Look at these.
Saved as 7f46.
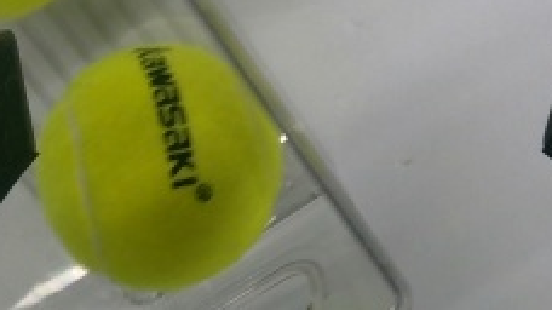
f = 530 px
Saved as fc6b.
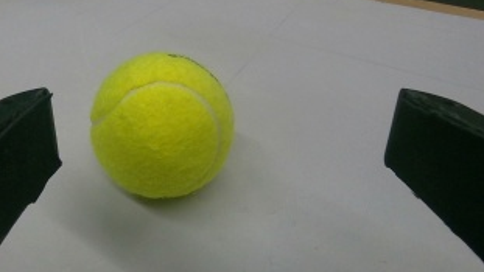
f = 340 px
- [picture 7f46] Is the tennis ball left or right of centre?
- left
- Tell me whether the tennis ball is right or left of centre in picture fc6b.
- left
